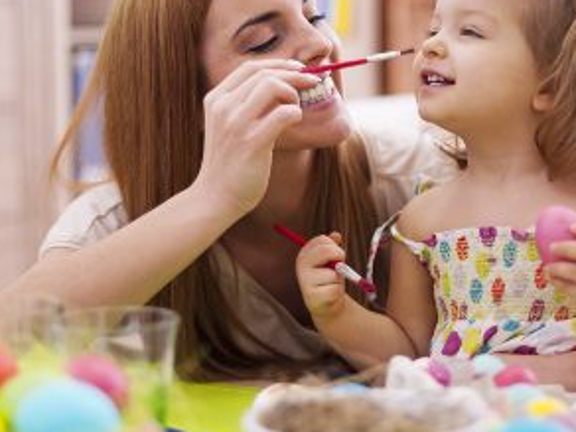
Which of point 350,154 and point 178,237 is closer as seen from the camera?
point 178,237

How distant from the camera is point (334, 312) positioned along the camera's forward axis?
1562 millimetres

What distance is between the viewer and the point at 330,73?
1.79 metres

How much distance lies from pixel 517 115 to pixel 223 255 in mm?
430

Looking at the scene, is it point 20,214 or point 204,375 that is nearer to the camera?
point 204,375

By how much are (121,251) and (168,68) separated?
31 cm

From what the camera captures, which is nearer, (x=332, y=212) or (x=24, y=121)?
(x=332, y=212)

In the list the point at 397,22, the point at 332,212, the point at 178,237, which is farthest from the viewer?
the point at 397,22

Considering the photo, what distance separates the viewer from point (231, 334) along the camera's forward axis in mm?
1781

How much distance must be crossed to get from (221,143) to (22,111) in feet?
6.07

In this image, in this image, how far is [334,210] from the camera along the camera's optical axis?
6.07ft

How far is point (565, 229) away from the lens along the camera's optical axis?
1.27 meters

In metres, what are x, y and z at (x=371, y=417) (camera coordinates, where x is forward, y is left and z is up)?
(0.92, -0.05, -0.13)

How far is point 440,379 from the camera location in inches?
42.9

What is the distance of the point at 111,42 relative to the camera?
1822 mm

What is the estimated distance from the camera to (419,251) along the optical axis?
5.38ft

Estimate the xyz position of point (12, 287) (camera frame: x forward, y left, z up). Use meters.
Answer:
(1.64, 0.31, -0.08)

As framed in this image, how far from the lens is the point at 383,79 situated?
435cm

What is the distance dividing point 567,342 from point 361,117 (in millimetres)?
1174

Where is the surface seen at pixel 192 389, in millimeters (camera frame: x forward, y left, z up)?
(1450, 95, -174)

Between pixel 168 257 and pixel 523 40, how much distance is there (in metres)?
0.45

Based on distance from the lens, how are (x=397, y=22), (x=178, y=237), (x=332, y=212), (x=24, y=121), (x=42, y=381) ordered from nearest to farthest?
1. (x=42, y=381)
2. (x=178, y=237)
3. (x=332, y=212)
4. (x=24, y=121)
5. (x=397, y=22)

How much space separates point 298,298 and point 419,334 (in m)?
0.25
